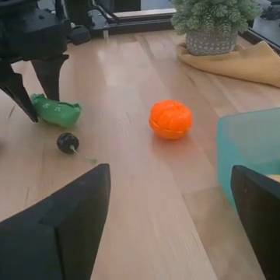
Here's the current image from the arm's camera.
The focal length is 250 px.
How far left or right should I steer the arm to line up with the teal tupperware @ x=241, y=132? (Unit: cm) right by 8.4 cm
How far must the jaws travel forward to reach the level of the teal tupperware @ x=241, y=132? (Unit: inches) around 5.7 in
